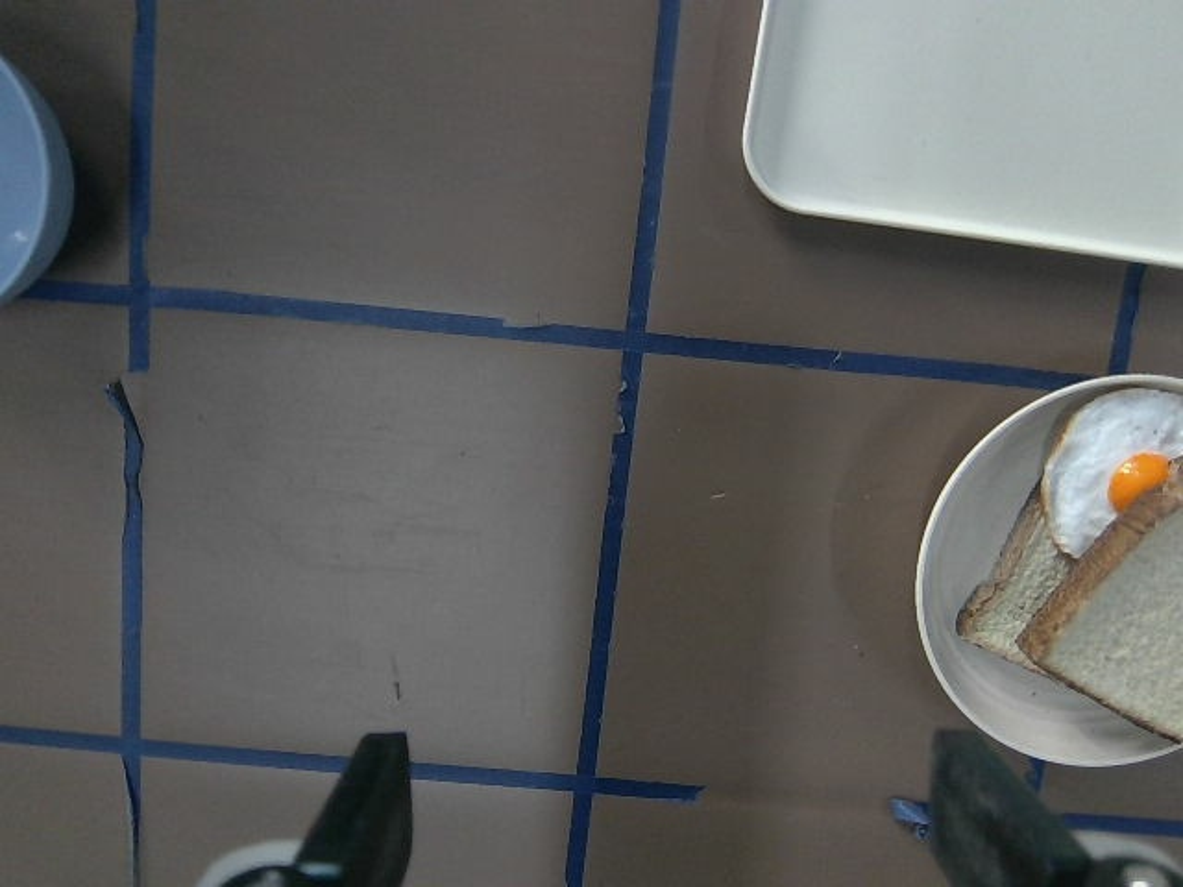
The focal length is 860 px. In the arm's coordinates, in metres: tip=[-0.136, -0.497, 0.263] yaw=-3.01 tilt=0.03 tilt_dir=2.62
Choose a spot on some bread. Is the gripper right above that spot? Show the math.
Bread: pixel (1106, 632)
Spot straight below the gripper: (610, 488)
Gap right in the image ≈ 0.233 m
Gap up in the image ≈ -0.068 m
Image right, in the arm's axes = (cos(yaw), sin(yaw)) = (cos(-3.01), sin(-3.01)) = (-0.991, -0.131)
Image up, in the arm's axes = (-sin(yaw), cos(yaw)) = (0.131, -0.991)
Move = gap right * image right + gap up * image up = 0.233 * (-0.991, -0.131) + (-0.068) * (0.131, -0.991) = (-0.240, 0.037) m
Goal = tip + move = (-0.136, -0.497) + (-0.240, 0.037) = (-0.376, -0.460) m
Length of the move = sqrt((-0.240)^2 + 0.037^2) = 0.243 m
Lined up (within 0.02 m)? 0.243 >= 0.02, so no
